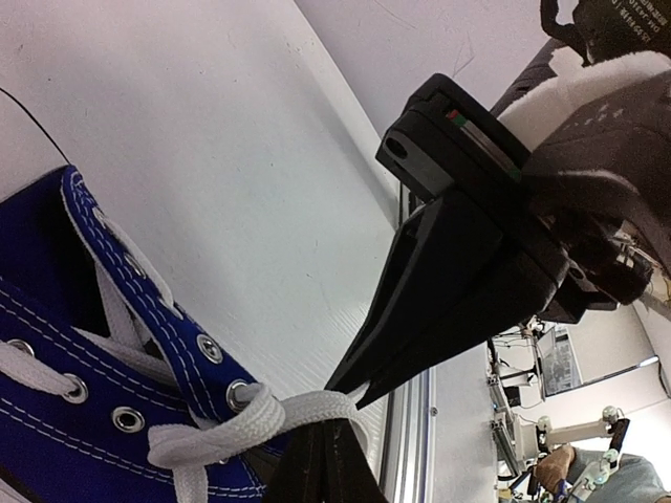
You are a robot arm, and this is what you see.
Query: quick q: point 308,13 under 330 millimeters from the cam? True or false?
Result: False
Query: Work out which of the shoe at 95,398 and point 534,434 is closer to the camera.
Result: That's the shoe at 95,398.
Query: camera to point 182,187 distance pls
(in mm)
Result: The camera is 185 millimeters from point 182,187.
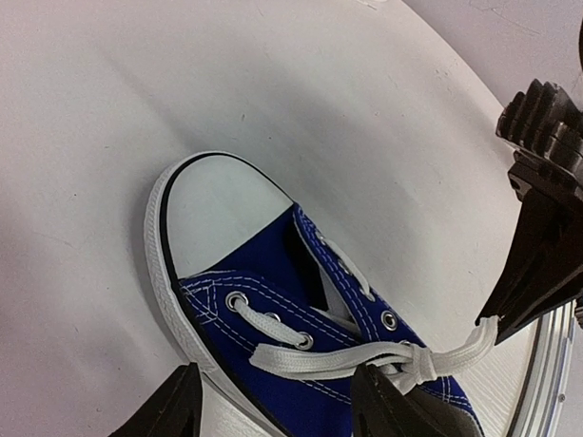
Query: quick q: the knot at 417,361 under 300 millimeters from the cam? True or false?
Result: True
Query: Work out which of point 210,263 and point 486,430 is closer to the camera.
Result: That's point 210,263.
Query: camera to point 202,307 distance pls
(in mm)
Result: The camera is 129 millimeters from point 202,307.
